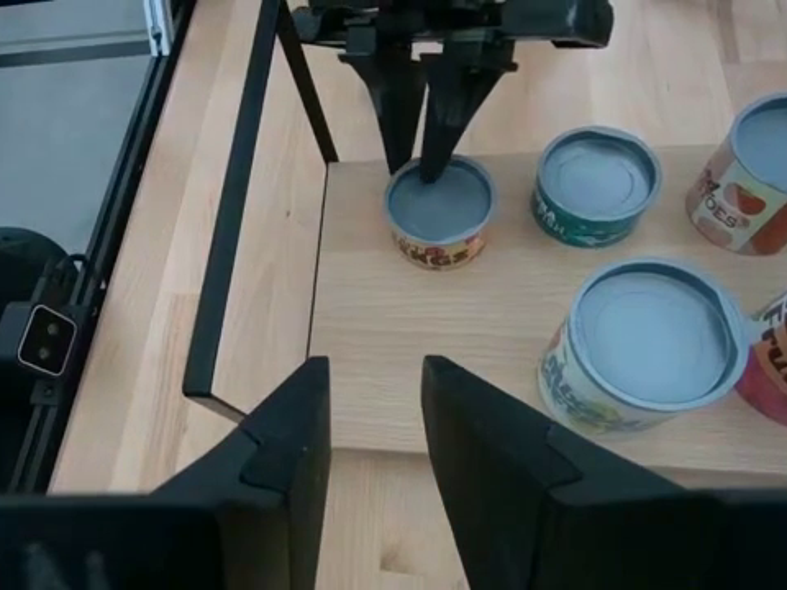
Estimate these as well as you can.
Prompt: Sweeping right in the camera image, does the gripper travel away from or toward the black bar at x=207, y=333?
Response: away from

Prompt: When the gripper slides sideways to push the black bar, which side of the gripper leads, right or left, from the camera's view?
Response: left

